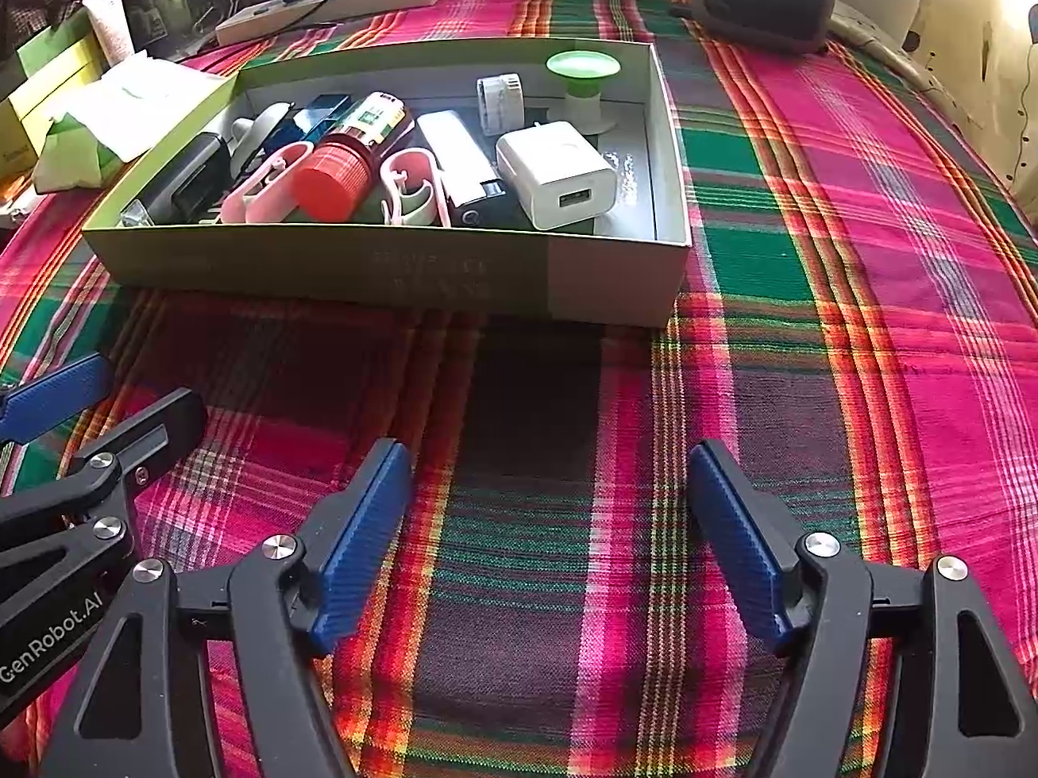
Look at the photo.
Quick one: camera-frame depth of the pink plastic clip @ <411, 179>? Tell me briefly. Roughly 17.8 cm from the viewpoint.
